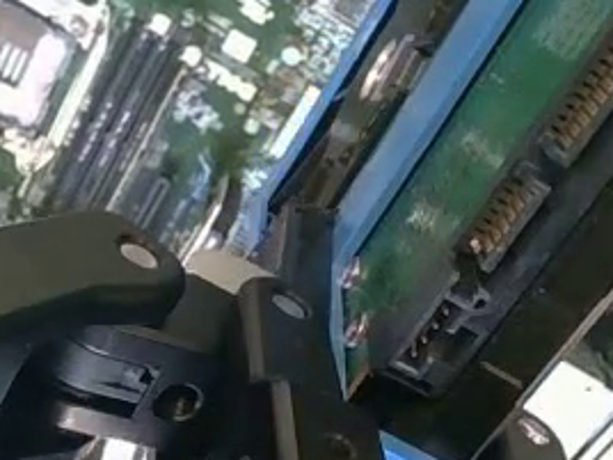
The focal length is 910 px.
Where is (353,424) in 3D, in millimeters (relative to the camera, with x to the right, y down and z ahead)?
(5, 21, 96)

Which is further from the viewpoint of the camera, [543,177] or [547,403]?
[547,403]

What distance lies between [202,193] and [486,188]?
40.0 centimetres

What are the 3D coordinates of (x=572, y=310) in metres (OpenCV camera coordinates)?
(0.034, 0.010, 0.114)

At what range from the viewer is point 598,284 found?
0.368 ft

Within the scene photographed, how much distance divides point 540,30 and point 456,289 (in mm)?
37

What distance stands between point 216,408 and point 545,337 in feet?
0.140

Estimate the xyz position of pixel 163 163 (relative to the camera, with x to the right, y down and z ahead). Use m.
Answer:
(-0.077, -0.035, 0.502)

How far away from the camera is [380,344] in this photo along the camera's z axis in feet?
0.408

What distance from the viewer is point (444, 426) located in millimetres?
120

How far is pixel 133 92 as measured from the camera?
0.487 metres

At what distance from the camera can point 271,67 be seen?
483mm

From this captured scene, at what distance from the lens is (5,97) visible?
0.490 meters

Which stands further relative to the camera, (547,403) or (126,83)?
(126,83)

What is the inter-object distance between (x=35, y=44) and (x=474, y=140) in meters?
0.395

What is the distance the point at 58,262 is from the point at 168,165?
405 millimetres

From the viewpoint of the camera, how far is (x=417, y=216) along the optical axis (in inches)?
5.24

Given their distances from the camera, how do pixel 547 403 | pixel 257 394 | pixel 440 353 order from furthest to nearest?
pixel 547 403, pixel 440 353, pixel 257 394

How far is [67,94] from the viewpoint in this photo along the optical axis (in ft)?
1.599

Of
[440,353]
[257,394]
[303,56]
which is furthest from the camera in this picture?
[303,56]

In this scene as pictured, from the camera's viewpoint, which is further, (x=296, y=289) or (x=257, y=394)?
(x=296, y=289)

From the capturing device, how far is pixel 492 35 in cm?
13.3
